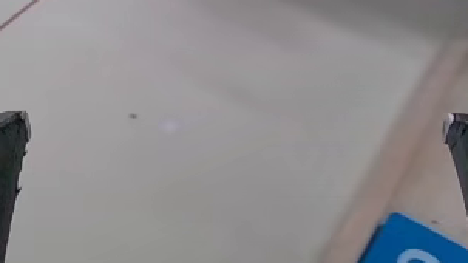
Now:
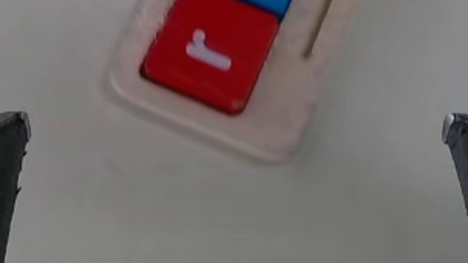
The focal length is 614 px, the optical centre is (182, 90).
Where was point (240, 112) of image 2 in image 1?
out of view
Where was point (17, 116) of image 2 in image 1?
on the gripper
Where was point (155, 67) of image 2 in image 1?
out of view
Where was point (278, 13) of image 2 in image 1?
out of view
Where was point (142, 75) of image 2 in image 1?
out of view
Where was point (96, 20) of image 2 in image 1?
out of view
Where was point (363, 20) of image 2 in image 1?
out of view
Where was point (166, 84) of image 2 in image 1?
out of view
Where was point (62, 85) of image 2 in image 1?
out of view
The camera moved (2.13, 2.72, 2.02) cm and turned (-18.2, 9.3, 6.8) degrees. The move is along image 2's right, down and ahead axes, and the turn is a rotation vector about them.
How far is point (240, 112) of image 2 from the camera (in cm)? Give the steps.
In image 1: out of view, so can't triangulate
Estimated depth ≈ 17.4 cm
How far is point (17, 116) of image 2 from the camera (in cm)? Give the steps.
In image 1: it moves with the camera, so can't triangulate
Estimated depth ≈ 9.8 cm
